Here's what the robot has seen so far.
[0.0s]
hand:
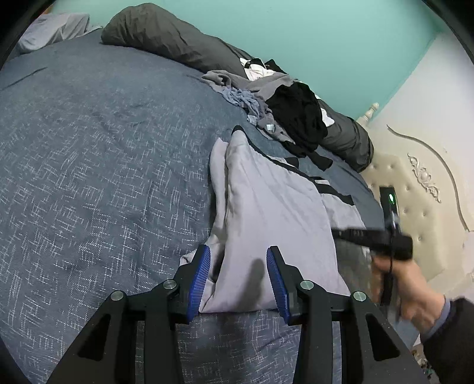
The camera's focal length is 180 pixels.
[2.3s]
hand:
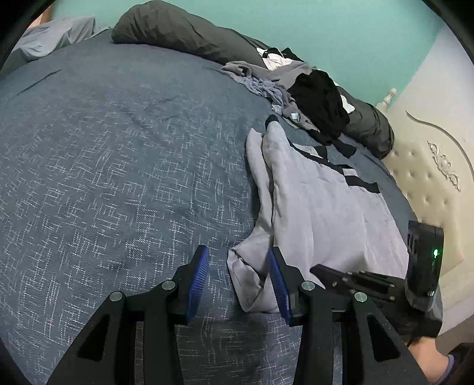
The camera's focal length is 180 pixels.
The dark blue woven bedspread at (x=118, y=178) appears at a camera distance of 5.8 in.
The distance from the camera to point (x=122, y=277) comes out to 4.1 in.
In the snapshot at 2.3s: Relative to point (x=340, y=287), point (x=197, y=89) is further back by 6.9 in.
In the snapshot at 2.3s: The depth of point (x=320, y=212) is 8.2 in.
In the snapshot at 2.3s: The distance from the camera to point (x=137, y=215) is 5.4 in.
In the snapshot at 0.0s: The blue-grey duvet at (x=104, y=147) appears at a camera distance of 6.4 in.
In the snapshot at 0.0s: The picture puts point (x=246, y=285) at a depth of 5.7 in.
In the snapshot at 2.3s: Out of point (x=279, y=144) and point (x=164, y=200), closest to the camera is point (x=164, y=200).
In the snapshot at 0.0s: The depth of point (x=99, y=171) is 5.7 in.
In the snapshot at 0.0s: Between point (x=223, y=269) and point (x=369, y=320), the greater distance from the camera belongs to point (x=223, y=269).
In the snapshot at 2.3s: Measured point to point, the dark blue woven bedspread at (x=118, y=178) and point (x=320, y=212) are 8.8 in apart.
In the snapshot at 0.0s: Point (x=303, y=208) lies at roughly 10.3 in from the camera.
